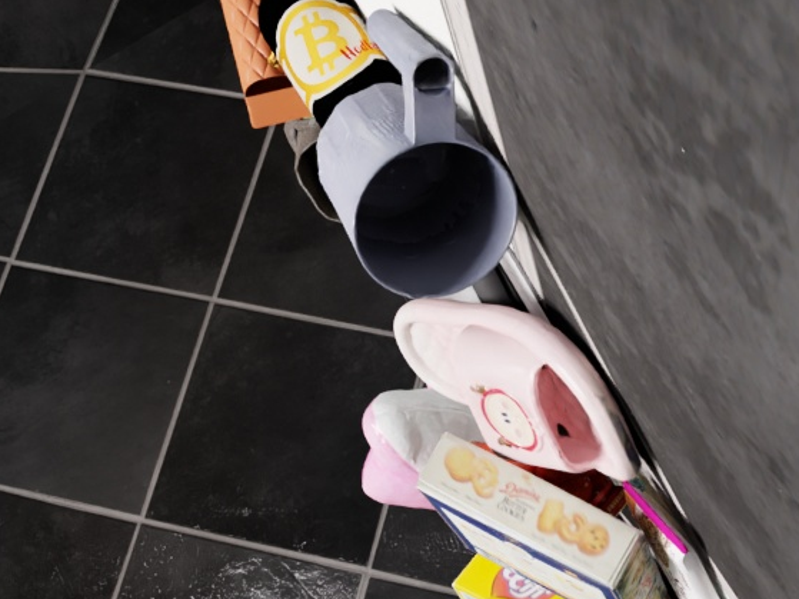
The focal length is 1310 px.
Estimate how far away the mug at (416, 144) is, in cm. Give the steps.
Edge pixels: (365, 21), (491, 271)
True span ~ 14.3 cm
Apparent span = sqrt((491 - 365)**2 + (271 - 21)**2) = 280 px
Distance from the camera = focal length * true span / apparent span = 1310 * 14.3 / 280 = 66.9 cm
